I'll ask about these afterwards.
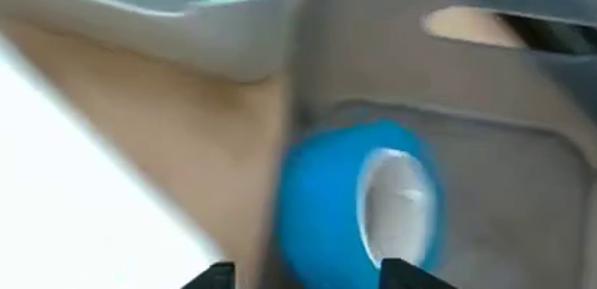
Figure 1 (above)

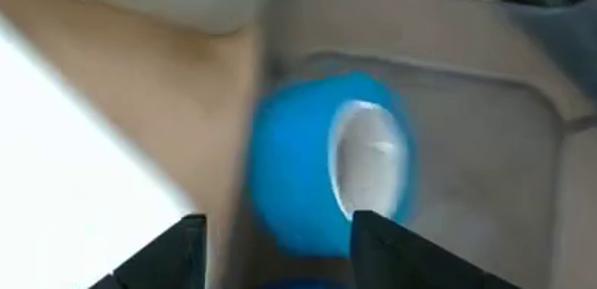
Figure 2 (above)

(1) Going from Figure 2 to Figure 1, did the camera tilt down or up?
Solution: up
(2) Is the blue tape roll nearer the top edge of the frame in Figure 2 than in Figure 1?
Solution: yes
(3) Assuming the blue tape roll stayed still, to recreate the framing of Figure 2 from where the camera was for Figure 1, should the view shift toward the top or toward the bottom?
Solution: toward the bottom
